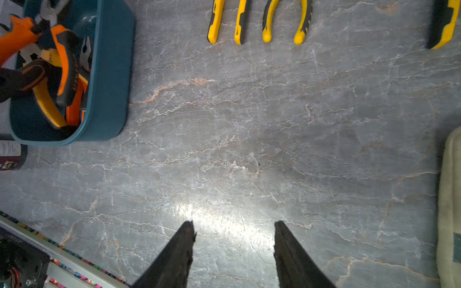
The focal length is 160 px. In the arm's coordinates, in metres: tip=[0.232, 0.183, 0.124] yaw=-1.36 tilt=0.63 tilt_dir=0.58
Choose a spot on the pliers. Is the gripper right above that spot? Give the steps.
Pliers: at (271, 10)
Spot straight below the gripper: (255, 194)
Offset right in the picture ≈ 0.024 m
Offset up in the picture ≈ 0.219 m
Picture right, in the arm's axes = (cos(yaw), sin(yaw)) = (cos(-1.36), sin(-1.36)) = (0.209, -0.978)
Picture up, in the arm's axes = (-sin(yaw), cos(yaw)) = (0.978, 0.209)
Move = offset right × picture right + offset up × picture up = 0.024 × (0.209, -0.978) + 0.219 × (0.978, 0.209) = (0.219, 0.022) m
New position = tip + move = (0.232, 0.183) + (0.219, 0.022) = (0.451, 0.205) m
Length of the move = √(0.219² + 0.022²) = 0.220 m
Lined up (within 0.02 m)? 0.220 ≥ 0.02, so no
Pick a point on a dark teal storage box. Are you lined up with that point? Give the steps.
Dark teal storage box: at (100, 19)
Spot straight below the gripper: (255, 194)
Offset right in the picture ≈ -0.193 m
Offset up in the picture ≈ 0.208 m
Picture right, in the arm's axes = (cos(yaw), sin(yaw)) = (cos(-1.36), sin(-1.36)) = (0.209, -0.978)
Picture up, in the arm's axes = (-sin(yaw), cos(yaw)) = (0.978, 0.209)
Move = offset right × picture right + offset up × picture up = -0.193 × (0.209, -0.978) + 0.208 × (0.978, 0.209) = (0.163, 0.232) m
New position = tip + move = (0.232, 0.183) + (0.163, 0.232) = (0.395, 0.415) m
Length of the move = √(0.163² + 0.232²) = 0.284 m
Lined up (within 0.02 m)? 0.284 ≥ 0.02, so no
